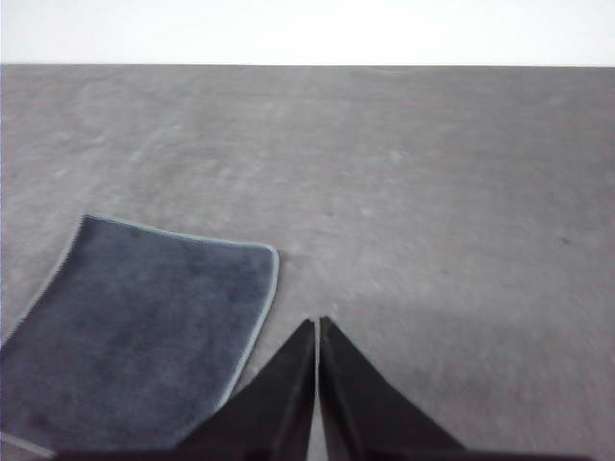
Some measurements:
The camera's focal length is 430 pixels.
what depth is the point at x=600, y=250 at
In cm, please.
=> 39.4
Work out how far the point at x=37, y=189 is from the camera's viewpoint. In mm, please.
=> 578
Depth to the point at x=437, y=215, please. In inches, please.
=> 17.6
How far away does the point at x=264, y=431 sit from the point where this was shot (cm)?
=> 7.1
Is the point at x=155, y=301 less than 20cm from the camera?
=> No
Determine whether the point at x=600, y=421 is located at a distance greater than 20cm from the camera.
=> Yes
